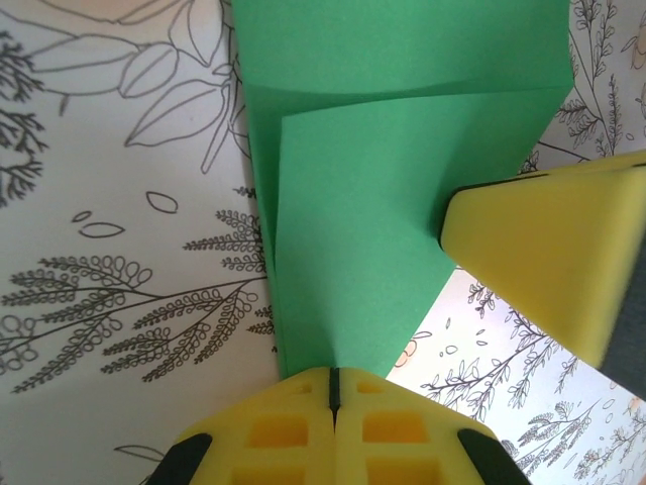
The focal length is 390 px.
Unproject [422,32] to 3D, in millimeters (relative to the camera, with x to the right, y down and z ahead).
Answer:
(20, -43, 81)

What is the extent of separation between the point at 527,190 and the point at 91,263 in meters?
0.08

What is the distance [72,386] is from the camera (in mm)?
66

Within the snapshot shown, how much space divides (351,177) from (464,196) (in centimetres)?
2.7

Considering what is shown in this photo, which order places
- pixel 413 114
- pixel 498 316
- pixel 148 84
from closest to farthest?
pixel 148 84 → pixel 413 114 → pixel 498 316

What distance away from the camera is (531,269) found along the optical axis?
0.07m

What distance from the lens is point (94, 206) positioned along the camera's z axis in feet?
0.20

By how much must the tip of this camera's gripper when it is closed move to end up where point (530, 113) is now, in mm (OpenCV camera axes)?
(53, -69, 10)

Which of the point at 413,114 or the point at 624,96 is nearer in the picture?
the point at 413,114

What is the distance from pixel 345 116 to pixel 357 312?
0.04m

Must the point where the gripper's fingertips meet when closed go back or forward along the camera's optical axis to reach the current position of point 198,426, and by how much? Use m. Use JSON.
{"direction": "back", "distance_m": 0.027}

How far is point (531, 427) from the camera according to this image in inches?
6.18

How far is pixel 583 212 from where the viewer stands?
2.64 inches

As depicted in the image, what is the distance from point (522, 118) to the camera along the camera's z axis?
0.337 feet

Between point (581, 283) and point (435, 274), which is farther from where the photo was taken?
point (435, 274)

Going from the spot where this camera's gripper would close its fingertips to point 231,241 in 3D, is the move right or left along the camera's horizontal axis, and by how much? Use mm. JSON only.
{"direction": "left", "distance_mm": 20}

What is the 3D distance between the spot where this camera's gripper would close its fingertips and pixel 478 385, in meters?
0.06

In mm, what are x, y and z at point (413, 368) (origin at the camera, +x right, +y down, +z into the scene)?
(24, 35, 111)

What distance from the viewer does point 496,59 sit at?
9.2cm

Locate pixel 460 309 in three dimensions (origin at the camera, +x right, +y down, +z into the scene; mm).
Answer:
(39, 20, 115)

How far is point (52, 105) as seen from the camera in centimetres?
5.6

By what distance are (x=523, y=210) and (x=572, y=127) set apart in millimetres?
68

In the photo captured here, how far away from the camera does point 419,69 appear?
0.08 m

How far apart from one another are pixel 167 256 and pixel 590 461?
236 mm

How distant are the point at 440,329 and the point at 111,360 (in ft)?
0.27

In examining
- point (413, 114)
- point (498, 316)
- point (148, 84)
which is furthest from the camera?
point (498, 316)

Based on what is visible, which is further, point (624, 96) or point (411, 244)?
point (624, 96)
